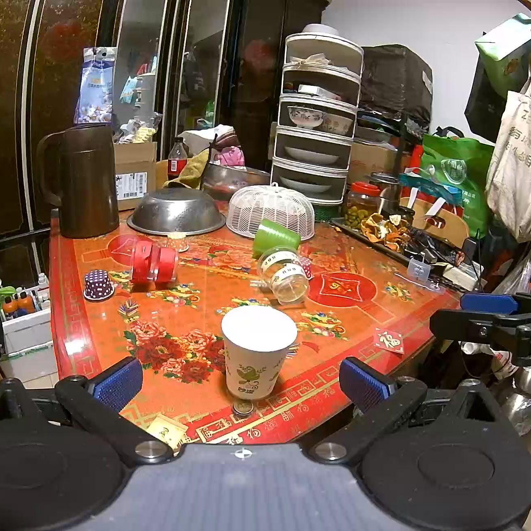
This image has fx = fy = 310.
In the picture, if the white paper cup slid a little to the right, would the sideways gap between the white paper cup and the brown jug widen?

yes

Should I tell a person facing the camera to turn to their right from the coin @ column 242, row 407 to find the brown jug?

yes

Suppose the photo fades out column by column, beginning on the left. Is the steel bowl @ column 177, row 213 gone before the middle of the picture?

yes

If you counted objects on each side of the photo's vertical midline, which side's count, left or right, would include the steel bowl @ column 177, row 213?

left

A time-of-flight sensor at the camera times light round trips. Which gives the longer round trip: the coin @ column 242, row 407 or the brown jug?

the brown jug

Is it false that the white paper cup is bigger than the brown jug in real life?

yes

